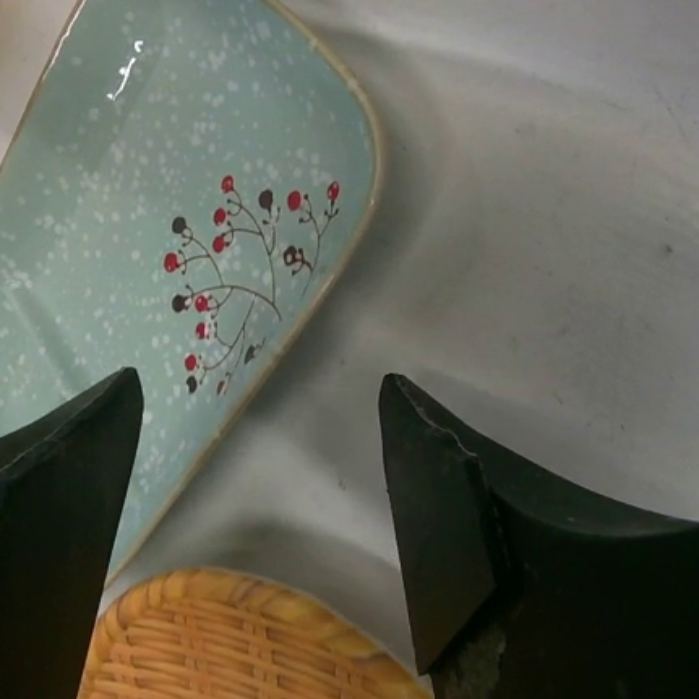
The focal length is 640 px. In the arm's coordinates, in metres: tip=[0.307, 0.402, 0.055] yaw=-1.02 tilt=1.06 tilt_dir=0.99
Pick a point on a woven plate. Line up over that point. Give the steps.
Woven plate: at (193, 633)
Going straight down, the gripper lands at: (335, 382)
Offset right in the image ≈ -0.040 m
Offset up in the image ≈ -0.075 m
Image right, in the arm's axes = (cos(yaw), sin(yaw)) = (cos(-1.02), sin(-1.02)) = (0.523, -0.852)
Image up, in the arm's axes = (-sin(yaw), cos(yaw)) = (0.852, 0.523)
Move = offset right * image right + offset up * image up = -0.040 * (0.523, -0.852) + (-0.075) * (0.852, 0.523) = (-0.085, -0.005) m
Goal = tip + move = (0.307, 0.402) + (-0.085, -0.005) = (0.222, 0.397) m
Length of the move = sqrt((-0.085)^2 + (-0.005)^2) = 0.085 m
Already lined up (within 0.02 m)? 0.085 >= 0.02, so no
